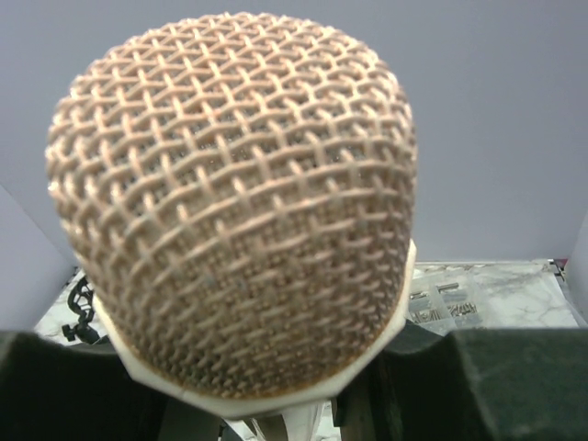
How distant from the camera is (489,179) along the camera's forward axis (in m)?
0.611

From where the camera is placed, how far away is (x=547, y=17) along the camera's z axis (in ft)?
1.472

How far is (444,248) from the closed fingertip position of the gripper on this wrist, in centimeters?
65.6

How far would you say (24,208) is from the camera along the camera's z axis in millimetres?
868

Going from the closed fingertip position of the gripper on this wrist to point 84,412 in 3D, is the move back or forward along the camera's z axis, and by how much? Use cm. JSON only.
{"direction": "back", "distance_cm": 12.0}

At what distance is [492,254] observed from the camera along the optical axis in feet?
2.355

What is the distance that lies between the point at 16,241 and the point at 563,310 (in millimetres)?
1155

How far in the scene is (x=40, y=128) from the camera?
70.1 centimetres

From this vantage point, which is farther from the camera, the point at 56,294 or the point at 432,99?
the point at 56,294

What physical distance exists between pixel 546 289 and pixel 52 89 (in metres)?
0.964

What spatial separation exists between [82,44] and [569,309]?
92.7 cm

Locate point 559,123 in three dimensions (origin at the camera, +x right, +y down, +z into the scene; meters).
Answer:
(0.392, -0.147, 0.531)

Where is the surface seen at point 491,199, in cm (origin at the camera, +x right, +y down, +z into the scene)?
(34.6, -4.0, 63.6)

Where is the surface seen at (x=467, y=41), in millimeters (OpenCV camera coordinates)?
(230, -243, 480)

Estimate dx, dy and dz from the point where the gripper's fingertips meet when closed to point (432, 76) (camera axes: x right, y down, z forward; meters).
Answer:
(0.202, -0.230, 0.368)

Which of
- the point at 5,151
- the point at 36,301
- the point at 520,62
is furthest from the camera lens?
the point at 36,301

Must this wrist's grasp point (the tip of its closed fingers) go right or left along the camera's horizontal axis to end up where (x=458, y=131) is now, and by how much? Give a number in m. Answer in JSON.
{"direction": "right", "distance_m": 0.262}

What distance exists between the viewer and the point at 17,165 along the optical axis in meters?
0.779

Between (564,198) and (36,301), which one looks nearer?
(564,198)

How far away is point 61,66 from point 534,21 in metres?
0.720

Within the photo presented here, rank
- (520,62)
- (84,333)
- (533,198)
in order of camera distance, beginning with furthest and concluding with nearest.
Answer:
1. (533,198)
2. (84,333)
3. (520,62)

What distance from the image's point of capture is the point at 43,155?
29.38 inches

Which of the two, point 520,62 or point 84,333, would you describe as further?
point 84,333

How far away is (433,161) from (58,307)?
89.7 cm

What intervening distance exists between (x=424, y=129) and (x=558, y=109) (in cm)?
18.5

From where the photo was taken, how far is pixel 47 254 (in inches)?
36.31

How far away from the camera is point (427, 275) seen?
0.727 m
